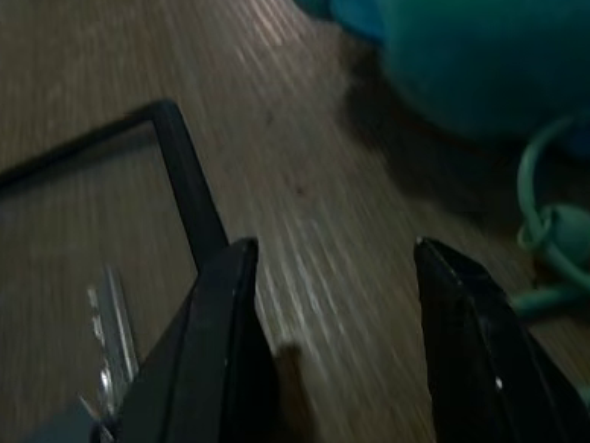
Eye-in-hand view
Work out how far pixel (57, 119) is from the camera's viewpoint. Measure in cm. Around 19.9cm
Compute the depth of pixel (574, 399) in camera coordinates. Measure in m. Around 0.073m
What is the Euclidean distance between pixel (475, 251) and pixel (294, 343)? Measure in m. Around 0.043m
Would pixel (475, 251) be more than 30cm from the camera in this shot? No
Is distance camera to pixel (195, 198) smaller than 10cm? No
